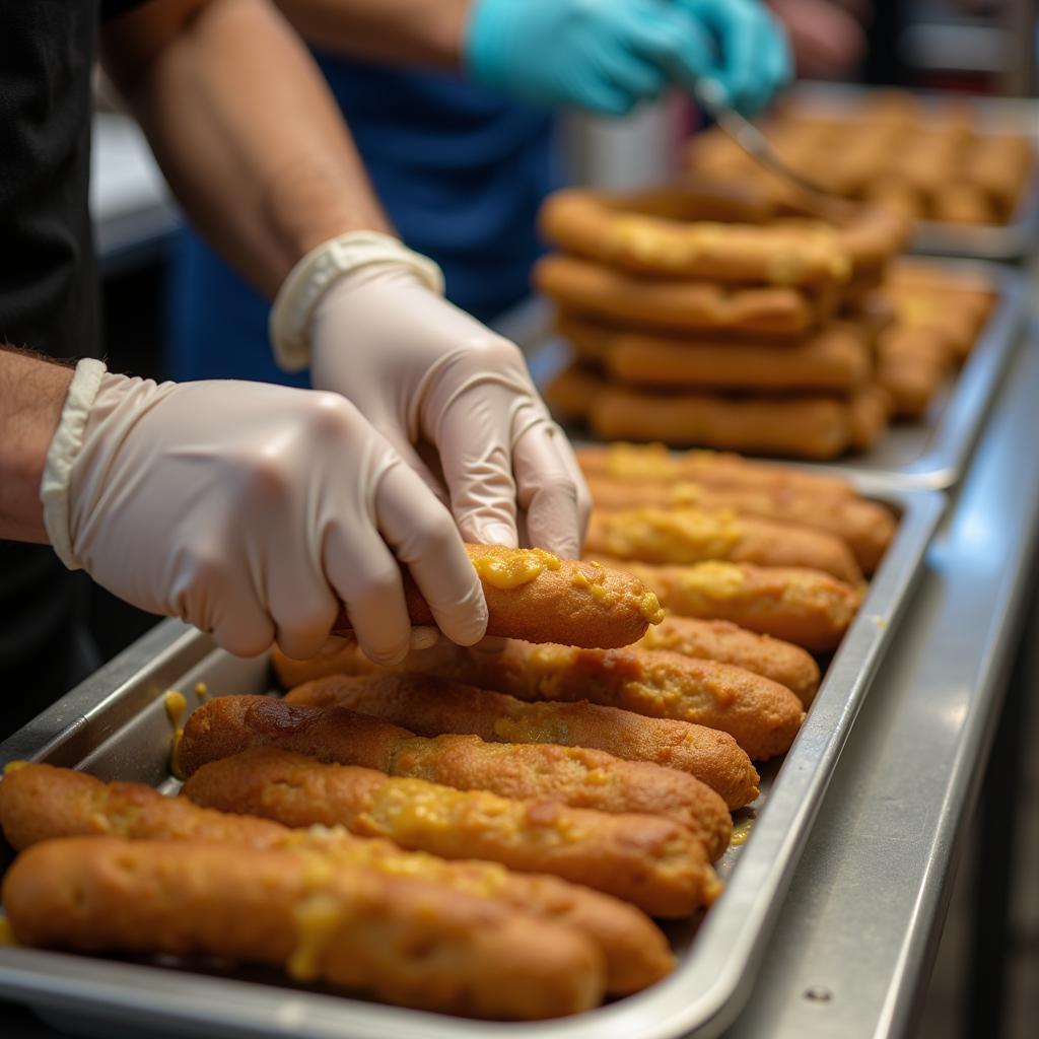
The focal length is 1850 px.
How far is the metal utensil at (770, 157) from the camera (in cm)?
126.8
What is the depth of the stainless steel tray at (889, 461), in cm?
115.8
